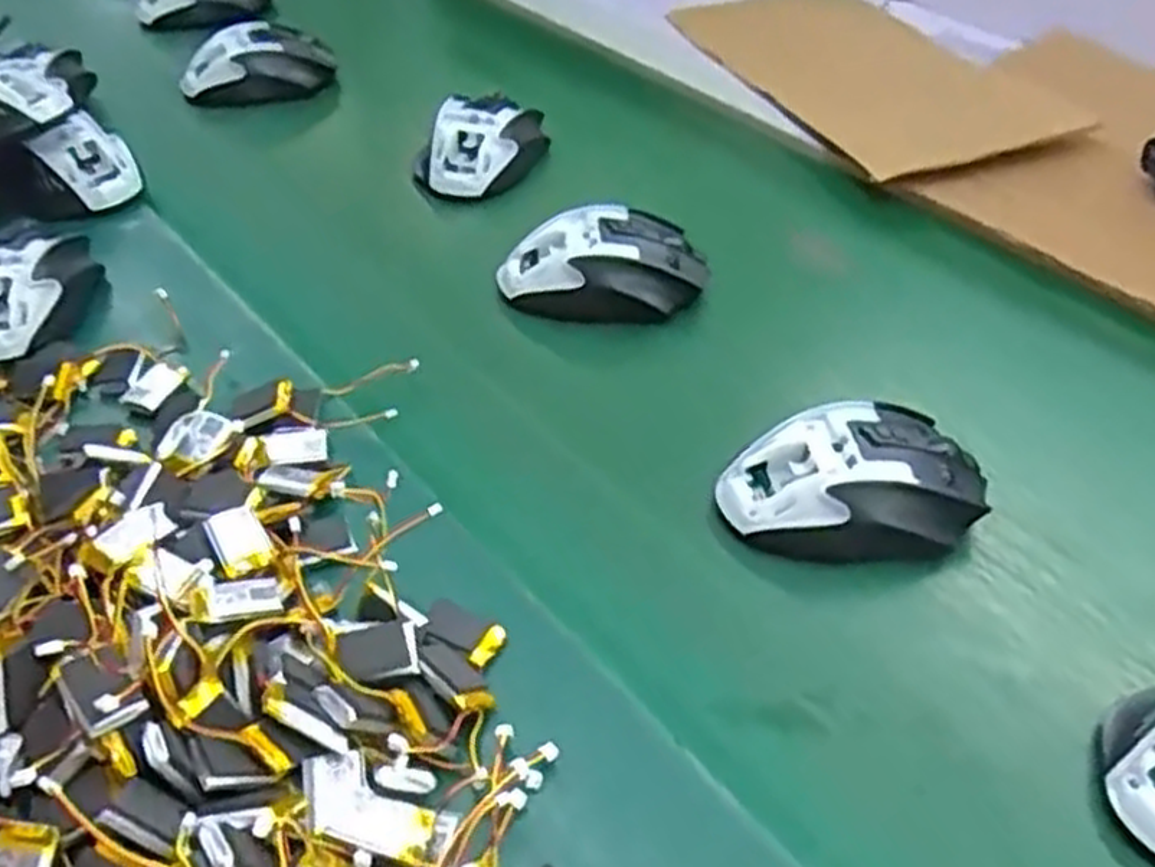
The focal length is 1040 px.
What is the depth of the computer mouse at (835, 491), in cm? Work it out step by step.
Opposite edges: (713, 488), (987, 488)
Real size ≈ 12.1 cm
Size in pixels = 987 − 713 = 274 px
Depth = focal length × real size / size in pixels = 1040 × 12.1 / 274 = 45.9 cm
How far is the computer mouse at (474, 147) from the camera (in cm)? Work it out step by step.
Opposite edges: (421, 150), (548, 149)
Real size ≈ 8.6 cm
Size in pixels = √((548 − 421)² + (150 − 149)²) = 127 px
Depth = focal length × real size / size in pixels = 1040 × 8.6 / 127 = 70.4 cm
